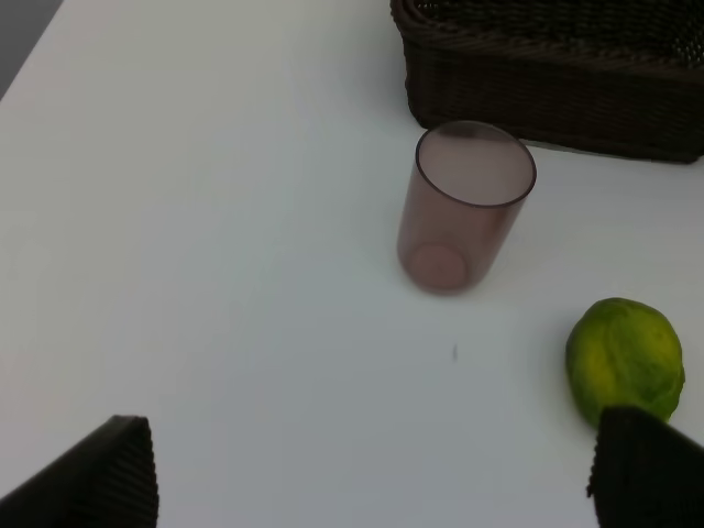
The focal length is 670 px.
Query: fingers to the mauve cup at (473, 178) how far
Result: 302 mm
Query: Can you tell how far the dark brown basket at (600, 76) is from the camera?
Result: 458 mm
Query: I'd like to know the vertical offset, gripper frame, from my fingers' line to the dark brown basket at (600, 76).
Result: Up 17 mm
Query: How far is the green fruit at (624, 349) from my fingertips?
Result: 277 mm
